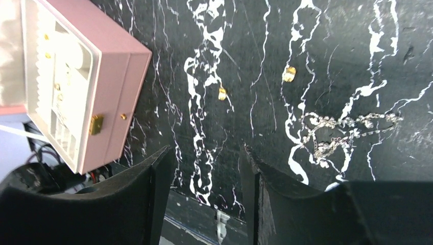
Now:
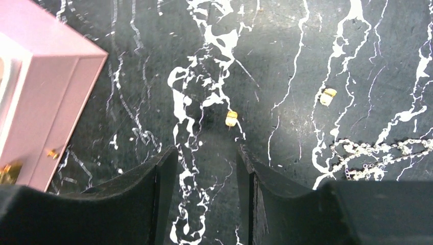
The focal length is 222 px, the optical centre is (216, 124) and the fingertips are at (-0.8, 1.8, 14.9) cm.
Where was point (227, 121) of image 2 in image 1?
[219, 96]
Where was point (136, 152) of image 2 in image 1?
[168, 120]
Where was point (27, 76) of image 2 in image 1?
[100, 66]
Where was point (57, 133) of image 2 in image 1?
[125, 103]
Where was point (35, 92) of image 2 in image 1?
[106, 75]
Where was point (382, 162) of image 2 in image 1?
[348, 136]
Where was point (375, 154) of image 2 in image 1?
[341, 128]
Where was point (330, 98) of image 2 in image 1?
[292, 76]
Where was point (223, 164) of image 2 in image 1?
[221, 131]
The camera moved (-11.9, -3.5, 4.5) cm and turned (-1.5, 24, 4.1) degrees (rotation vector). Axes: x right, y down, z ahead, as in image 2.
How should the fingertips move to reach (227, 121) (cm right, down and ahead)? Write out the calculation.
Same point in image 1: (219, 96)
Lens distortion: small
Corrected for the turn = (219, 96) rotated by (1.5, -24, -4.1) degrees = (118, 91)
Shift in x = 118 − 227 = -109 px
Pixels from centre = 118 − 216 = -98 px
Depth = (focal length × move right − pixels from centre × move ahead) / shift = (222 × (-11.9) − (-98) × 4.5) / (-109) = (-2641.8 − (-441)) / (-109) = -2200.8 / (-109) = 20.2 cm
Right of the camera = (x − centre x) × depth / focal length = (227 − 216) × 20.2 / 222 = 1.0 cm
Down from the camera = (y − centre y) × depth / focal length = (121 − 124) × 20.2 / 222 = -0.3 cm
Offset = (right, down, depth) − fingertips = (1.0, -0.3, 20.2) − (-0.8, 1.8, 14.9) = (1.8, -2.1, 5.3) cm
Between the fingers? no
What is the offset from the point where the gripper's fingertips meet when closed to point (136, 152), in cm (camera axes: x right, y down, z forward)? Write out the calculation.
Same point in image 1: (168, 120)
Lens distortion: small
Corrected for the turn = (168, 120) rotated by (1.5, -24, -4.1) degrees = (53, 121)
Shift in x = 53 − 136 = -83 px
Pixels from centre = 53 − 216 = -163 px
Depth = (focal length × move right − pixels from centre × move ahead) / shift = (222 × (-11.9) − (-163) × 4.5) / (-83) = (-2641.8 − (-733.5)) / (-83) = -1908.3 / (-83) = 23.0 cm
Right of the camera = (x − centre x) × depth / focal length = (136 − 216) × 23.0 / 222 = -8.3 cm
Down from the camera = (y − centre y) × depth / focal length = (152 − 124) × 23.0 / 222 = 2.9 cm
Offset = (right, down, depth) − fingertips = (-8.3, 2.9, 23.0) − (-0.8, 1.8, 14.9) = (-7.5, 1.1, 8.1) cm
Between the fingers? no
